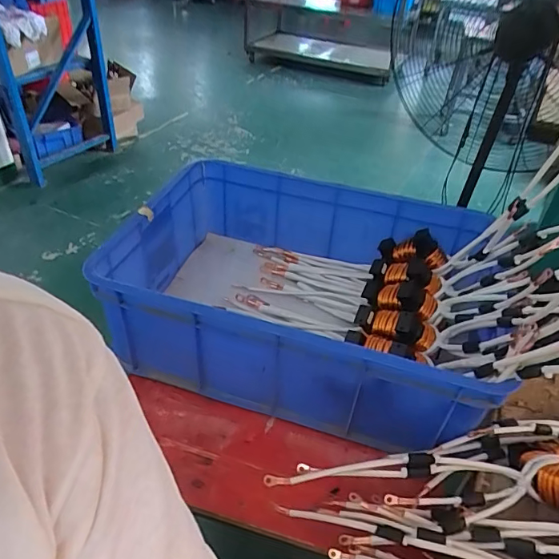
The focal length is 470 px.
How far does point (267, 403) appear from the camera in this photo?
0.728 m

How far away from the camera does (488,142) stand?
1.473 m

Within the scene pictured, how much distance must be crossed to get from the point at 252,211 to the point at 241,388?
0.412 metres

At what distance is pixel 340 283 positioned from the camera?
94.4cm

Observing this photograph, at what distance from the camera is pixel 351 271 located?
0.970 m

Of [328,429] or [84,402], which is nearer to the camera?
[84,402]

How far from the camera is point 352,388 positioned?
2.134ft

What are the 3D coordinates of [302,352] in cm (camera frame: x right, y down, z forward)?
(3.1, 9.9, 63.0)

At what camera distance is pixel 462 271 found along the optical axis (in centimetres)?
80.4

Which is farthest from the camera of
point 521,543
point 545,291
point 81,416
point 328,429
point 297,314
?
point 297,314

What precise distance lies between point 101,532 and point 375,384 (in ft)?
1.539

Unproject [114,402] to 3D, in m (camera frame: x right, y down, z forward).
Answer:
(-0.073, 0.055, 0.208)

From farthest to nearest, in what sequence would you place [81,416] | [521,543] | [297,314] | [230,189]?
[230,189] > [297,314] > [521,543] > [81,416]

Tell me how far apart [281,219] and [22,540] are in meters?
0.833

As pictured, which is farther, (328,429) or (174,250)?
(174,250)

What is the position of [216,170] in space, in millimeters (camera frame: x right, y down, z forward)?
(-128, -223, 951)

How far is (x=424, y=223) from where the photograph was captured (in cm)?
87.9

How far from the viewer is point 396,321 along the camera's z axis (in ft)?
2.419

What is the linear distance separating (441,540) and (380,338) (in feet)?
0.934

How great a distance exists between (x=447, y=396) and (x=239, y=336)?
0.923 feet

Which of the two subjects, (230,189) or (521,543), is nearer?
(521,543)

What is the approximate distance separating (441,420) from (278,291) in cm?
41.0

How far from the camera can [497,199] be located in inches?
70.57
